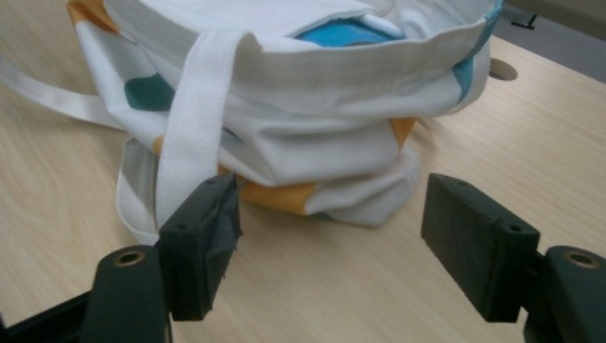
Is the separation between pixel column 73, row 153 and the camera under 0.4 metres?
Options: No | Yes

Yes

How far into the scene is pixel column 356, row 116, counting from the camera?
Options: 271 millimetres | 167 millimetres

167 millimetres

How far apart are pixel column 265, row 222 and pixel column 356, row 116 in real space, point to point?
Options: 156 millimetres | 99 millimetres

99 millimetres

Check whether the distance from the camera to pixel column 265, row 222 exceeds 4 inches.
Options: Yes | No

Yes

